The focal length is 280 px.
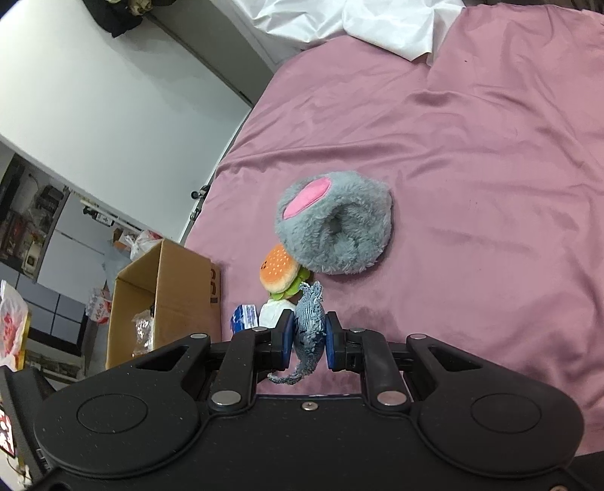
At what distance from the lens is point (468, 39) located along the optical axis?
239 millimetres

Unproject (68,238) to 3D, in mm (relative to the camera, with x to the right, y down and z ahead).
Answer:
(-1861, -85, 1574)

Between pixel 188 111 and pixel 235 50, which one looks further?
pixel 188 111

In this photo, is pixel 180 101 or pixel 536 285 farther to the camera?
pixel 180 101

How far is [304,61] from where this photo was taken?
45.4cm

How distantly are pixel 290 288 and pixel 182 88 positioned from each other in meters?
1.362

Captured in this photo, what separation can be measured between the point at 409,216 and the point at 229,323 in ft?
0.722

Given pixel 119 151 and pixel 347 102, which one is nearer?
pixel 347 102

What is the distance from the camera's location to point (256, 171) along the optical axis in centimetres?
38.4

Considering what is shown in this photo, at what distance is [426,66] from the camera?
27.1 centimetres

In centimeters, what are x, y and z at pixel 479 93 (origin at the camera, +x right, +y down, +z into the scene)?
(16.8, -15.4, 21.1)

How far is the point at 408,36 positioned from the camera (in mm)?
293

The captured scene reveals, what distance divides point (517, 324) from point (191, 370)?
0.168 metres

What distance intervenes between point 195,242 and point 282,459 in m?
0.415

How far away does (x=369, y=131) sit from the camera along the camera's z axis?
0.917 feet

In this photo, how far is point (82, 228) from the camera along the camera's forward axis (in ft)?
5.440

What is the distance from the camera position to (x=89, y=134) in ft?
2.772
